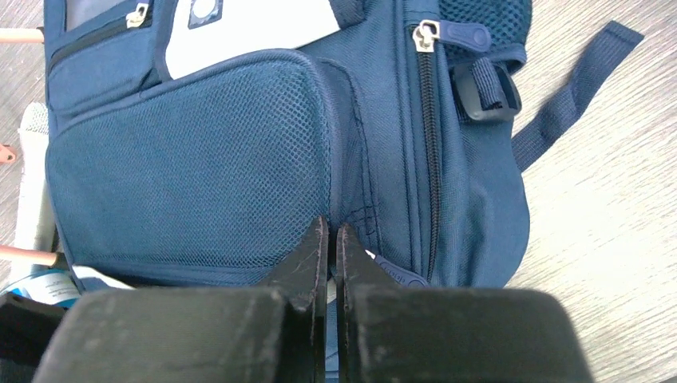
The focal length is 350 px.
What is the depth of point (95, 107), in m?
0.217
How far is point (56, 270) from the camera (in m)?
0.364
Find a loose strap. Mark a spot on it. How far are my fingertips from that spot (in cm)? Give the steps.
Where the fingertips would meet: at (333, 231), depth: about 14.9 cm
Loose strap: at (571, 100), depth: about 24.5 cm
Ahead = object depth - fingertip depth = 24.5 - 14.9 = 9.6 cm
Right of the fingertips: about 16.8 cm
Down from the fingertips: about -8.3 cm
Straight-line distance = sqrt(ahead^2 + right^2 + down^2) = sqrt(9.6^2 + 16.8^2 + (-8.3)^2) = 21.1 cm
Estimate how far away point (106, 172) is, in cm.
20.7
